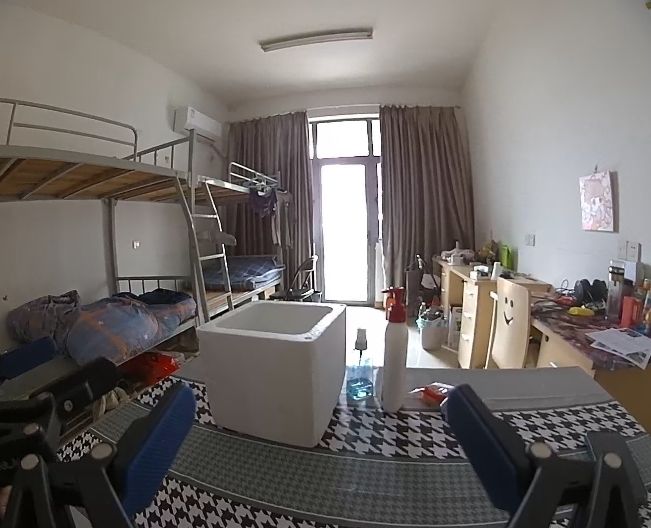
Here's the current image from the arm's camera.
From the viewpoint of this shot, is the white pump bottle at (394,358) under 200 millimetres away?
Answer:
nope
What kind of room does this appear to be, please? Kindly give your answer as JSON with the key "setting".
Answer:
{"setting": "dormitory room"}
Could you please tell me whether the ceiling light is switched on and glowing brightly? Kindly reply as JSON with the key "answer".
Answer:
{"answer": "no"}
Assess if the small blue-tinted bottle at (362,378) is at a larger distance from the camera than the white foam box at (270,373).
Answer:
yep
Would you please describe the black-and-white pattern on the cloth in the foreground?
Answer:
The cloth has a black-and-white houndstooth pattern.
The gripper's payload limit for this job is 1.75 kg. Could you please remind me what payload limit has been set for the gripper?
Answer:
1.75 kg
